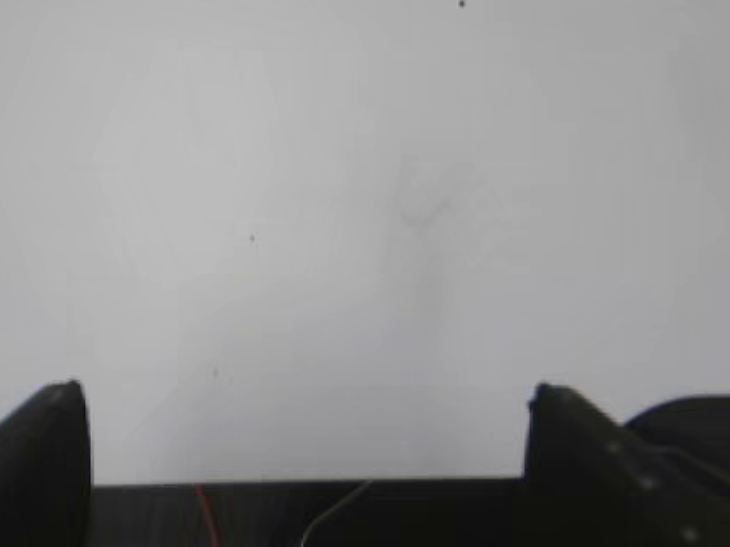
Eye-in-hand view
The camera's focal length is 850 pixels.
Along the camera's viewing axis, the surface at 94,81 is 11.2 inches out.
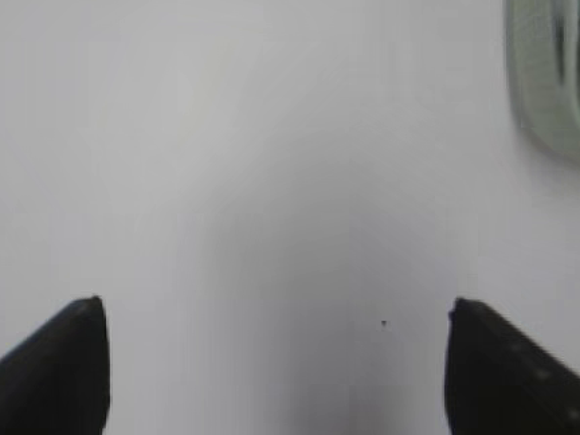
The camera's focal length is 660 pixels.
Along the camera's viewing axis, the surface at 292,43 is 13.5 inches out.
